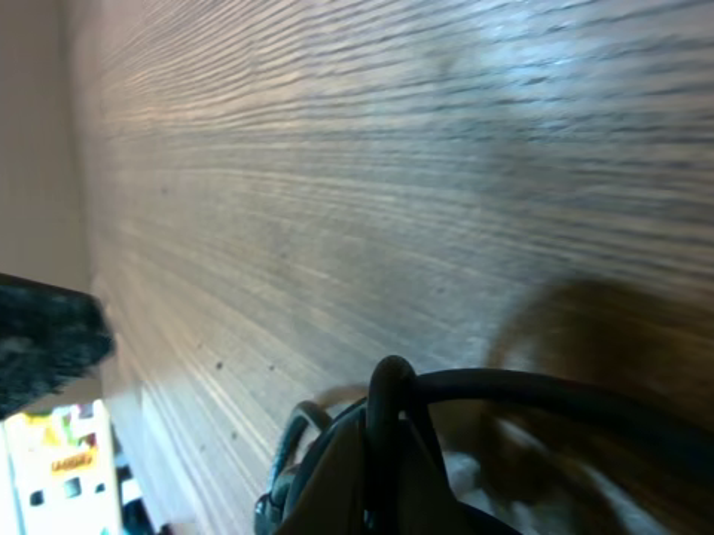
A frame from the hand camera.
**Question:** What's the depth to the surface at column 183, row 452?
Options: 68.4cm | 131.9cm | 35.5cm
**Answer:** 35.5cm

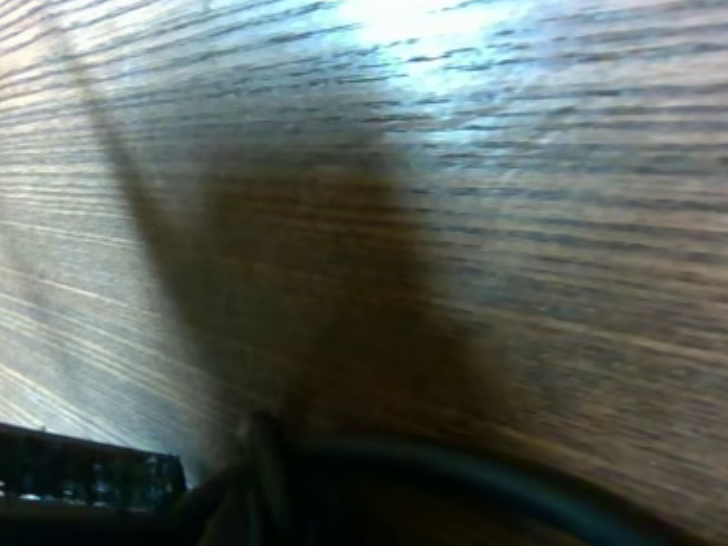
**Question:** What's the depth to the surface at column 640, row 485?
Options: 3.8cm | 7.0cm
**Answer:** 7.0cm

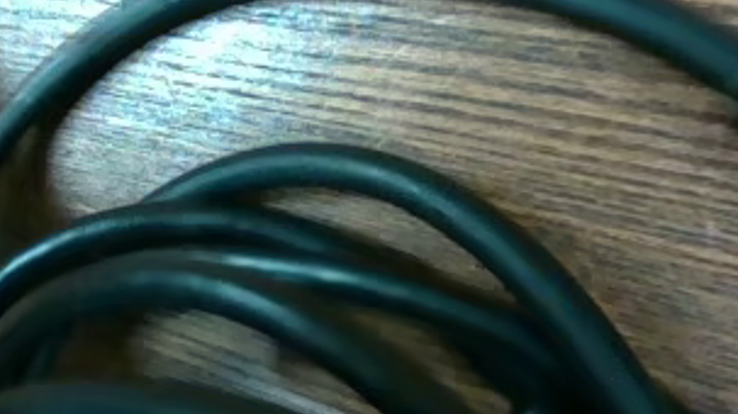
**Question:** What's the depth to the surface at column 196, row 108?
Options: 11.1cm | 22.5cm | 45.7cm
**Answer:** 11.1cm

